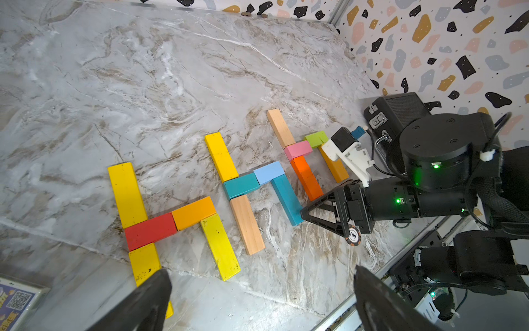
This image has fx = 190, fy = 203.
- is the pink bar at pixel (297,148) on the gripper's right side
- Yep.
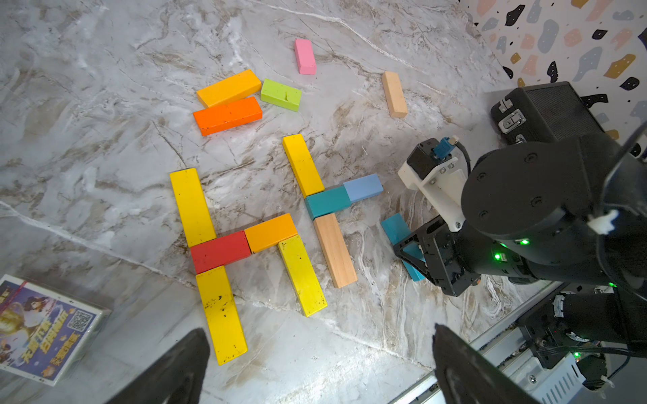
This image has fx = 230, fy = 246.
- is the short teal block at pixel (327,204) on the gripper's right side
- Yep.
